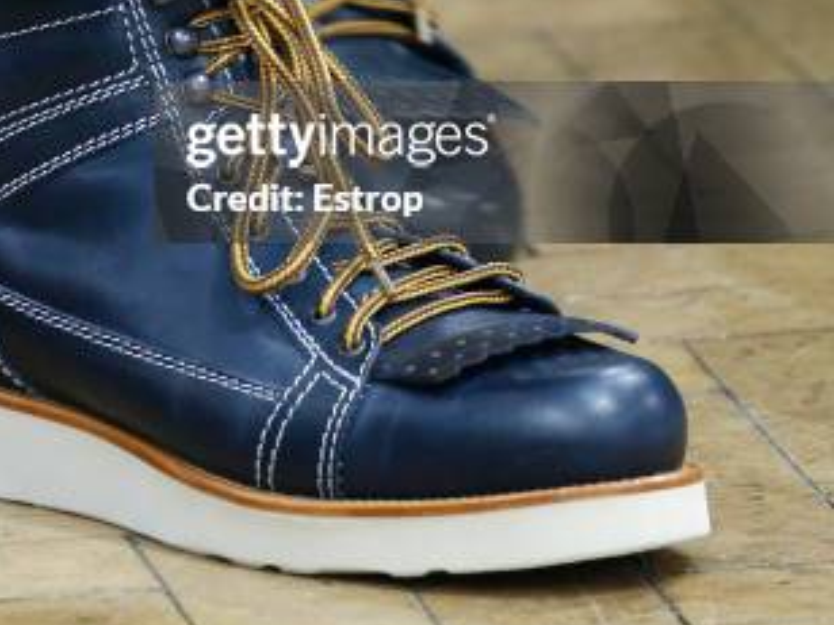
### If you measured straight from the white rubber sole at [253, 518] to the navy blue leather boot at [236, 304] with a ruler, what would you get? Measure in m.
0.076 m

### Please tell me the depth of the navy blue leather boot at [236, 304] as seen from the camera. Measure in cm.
178.1 cm

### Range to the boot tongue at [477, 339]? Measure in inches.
68.9 in

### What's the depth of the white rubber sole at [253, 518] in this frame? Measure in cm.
175.8 cm

